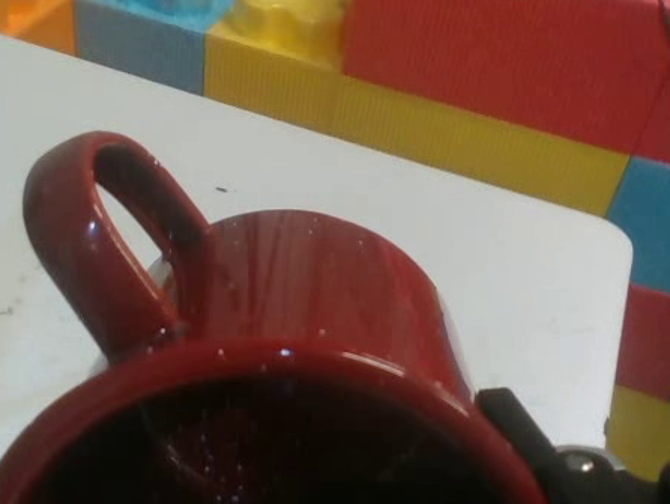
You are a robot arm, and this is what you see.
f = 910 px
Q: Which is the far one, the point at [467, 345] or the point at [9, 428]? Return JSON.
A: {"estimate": "point at [467, 345]"}
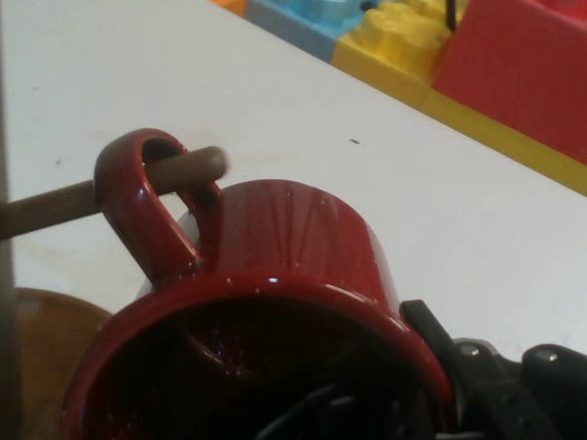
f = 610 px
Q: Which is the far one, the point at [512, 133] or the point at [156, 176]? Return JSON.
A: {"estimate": "point at [512, 133]"}
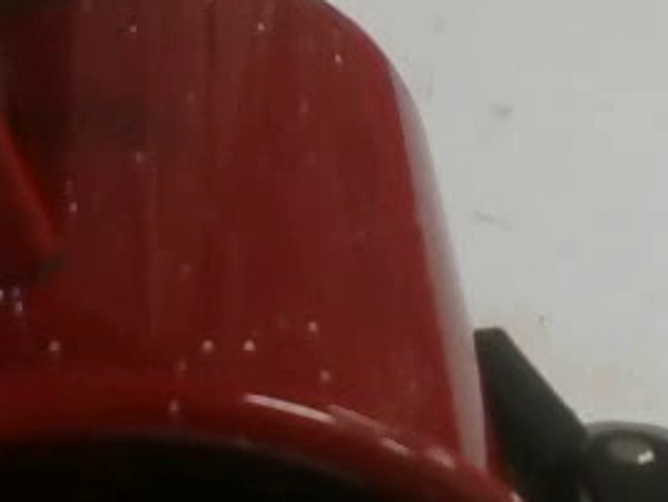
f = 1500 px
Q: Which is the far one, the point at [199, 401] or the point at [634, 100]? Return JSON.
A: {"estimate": "point at [634, 100]"}
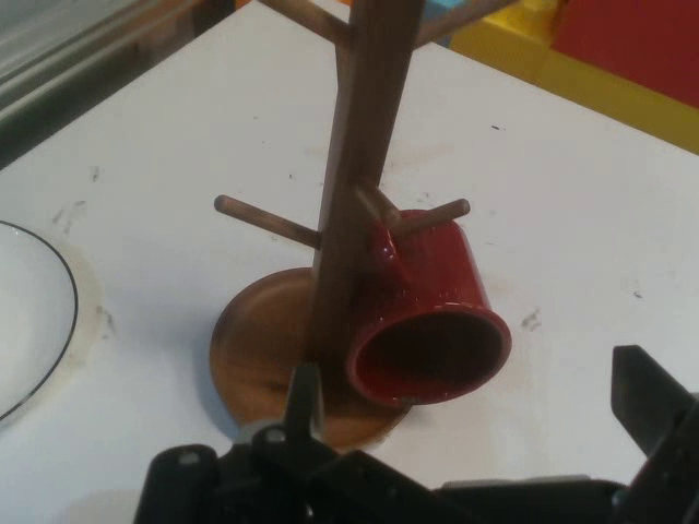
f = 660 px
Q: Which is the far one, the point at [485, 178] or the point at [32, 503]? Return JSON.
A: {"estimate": "point at [485, 178]"}
